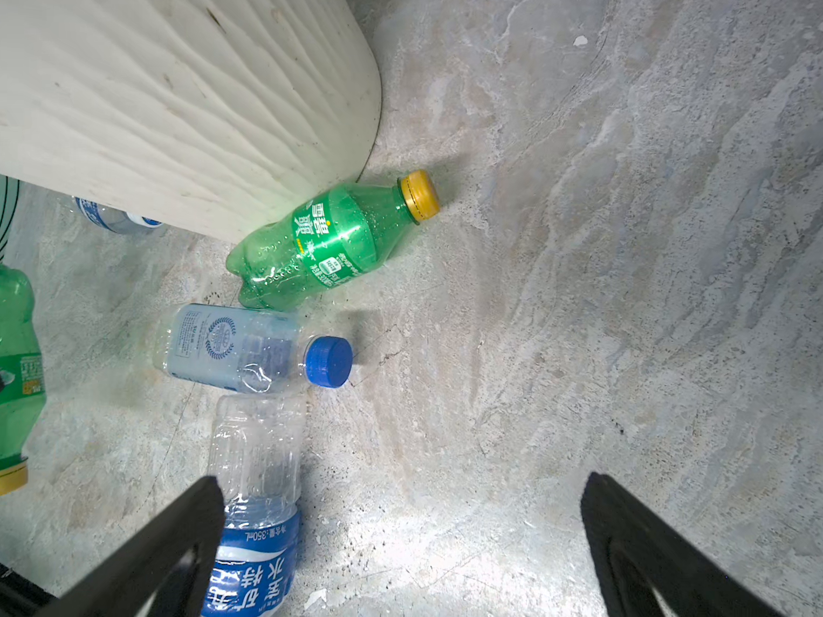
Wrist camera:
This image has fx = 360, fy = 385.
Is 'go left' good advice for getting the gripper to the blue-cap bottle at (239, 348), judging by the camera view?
Yes.
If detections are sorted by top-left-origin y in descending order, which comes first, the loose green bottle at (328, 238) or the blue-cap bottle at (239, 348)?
The blue-cap bottle.
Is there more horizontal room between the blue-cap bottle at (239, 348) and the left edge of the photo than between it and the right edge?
No.
